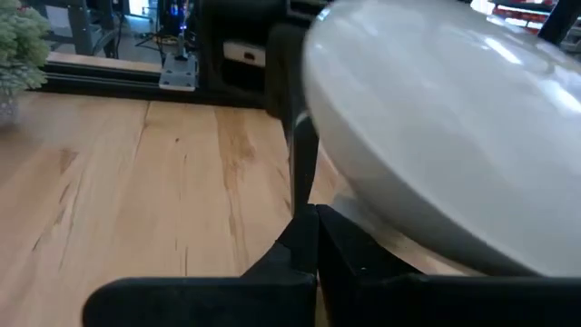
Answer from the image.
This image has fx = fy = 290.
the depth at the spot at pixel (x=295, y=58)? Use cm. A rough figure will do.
13cm

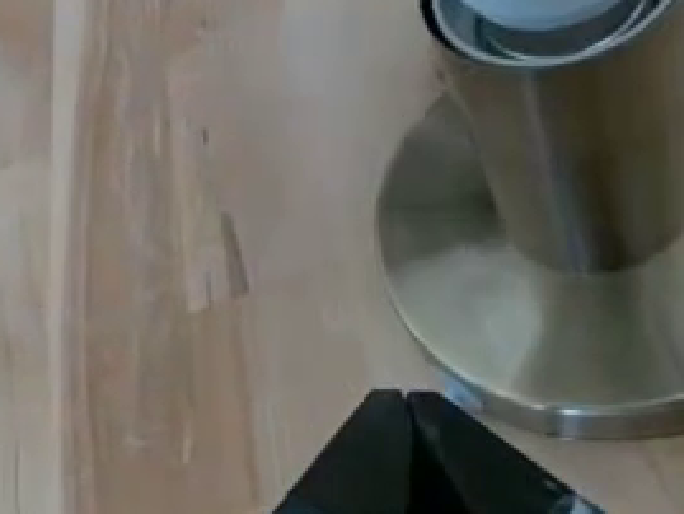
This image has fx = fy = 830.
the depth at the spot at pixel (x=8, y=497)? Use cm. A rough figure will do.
21cm

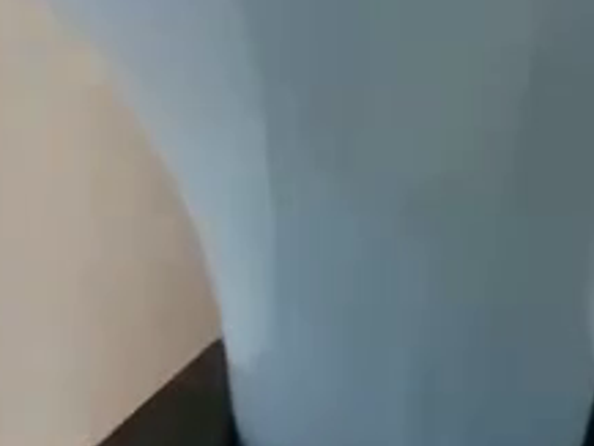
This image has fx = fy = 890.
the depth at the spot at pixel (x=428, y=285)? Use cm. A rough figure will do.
6cm

